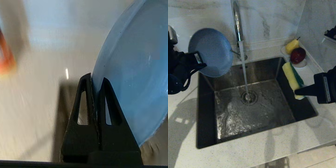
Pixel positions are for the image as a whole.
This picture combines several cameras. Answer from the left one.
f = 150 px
What's the distance from my viewpoint to the surface at (33, 33)? Reply in plain English. Answer: Maybe 15.0 inches.
If I'm looking through this camera, how far away is the grey-blue plate at pixel (147, 60)? Reply in plain English. Answer: Roughly 7.0 inches from the viewpoint.
Does the camera see the surface at (3, 67) at a greater distance than the surface at (164, 71)? Answer: Yes
distance from camera to the surface at (24, 106)? Reply in plain English. Answer: Its depth is about 13.1 inches.
how far away is the surface at (164, 71) from the grey-blue plate at pixel (147, 60)
Reply in plain English. Answer: About 1.5 inches, straight-line.
If I'm looking through this camera, how far away is the surface at (122, 92)? Reply in plain English. Answer: It's roughly 7.0 inches from the lens.
